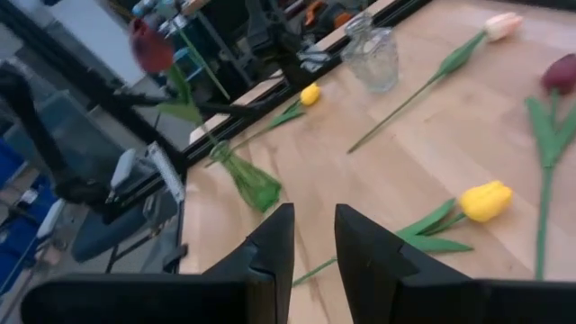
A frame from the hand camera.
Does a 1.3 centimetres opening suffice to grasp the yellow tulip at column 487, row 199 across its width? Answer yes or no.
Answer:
No
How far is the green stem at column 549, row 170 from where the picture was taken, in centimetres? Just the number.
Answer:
29.4
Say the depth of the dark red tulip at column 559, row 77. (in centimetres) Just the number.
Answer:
32.9
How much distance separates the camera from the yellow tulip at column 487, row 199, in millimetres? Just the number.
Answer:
276
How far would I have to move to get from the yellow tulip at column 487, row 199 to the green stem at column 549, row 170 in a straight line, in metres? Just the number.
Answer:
0.083
